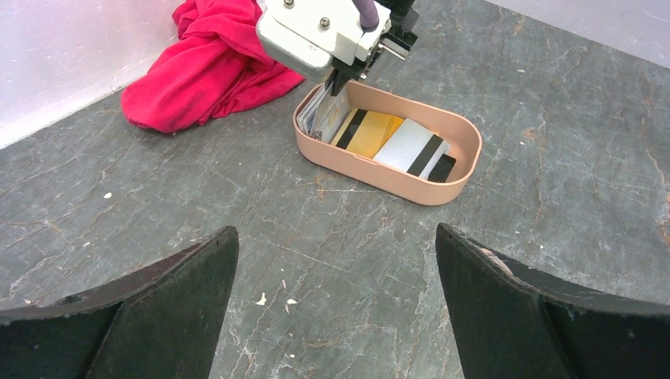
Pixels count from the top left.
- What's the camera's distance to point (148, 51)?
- ~47.9cm
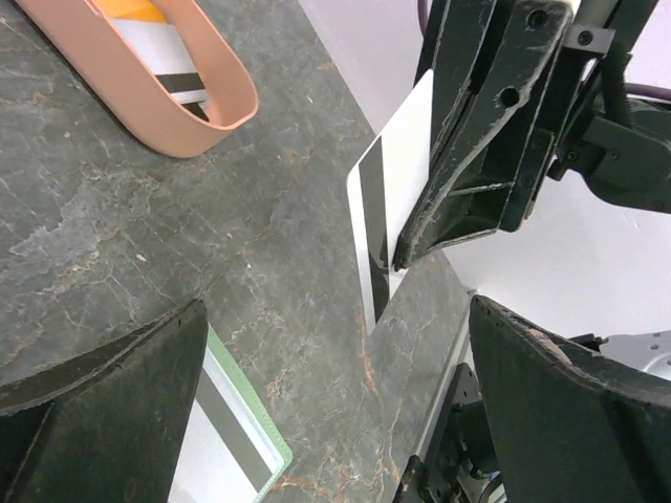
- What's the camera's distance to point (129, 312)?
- ~22.2cm
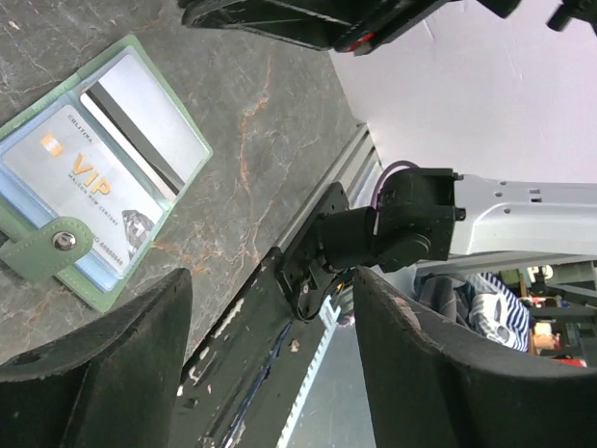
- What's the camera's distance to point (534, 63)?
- ~57.6cm
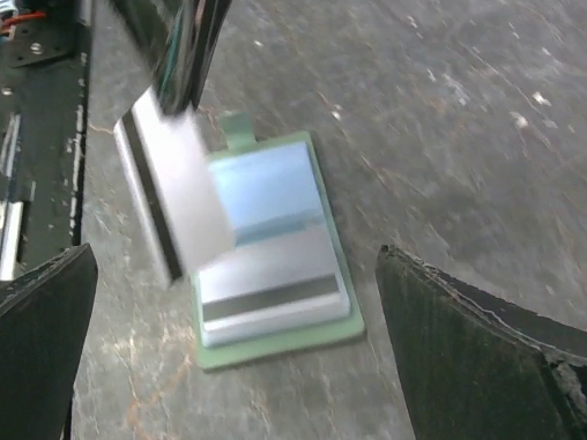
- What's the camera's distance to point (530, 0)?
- ~41.7cm
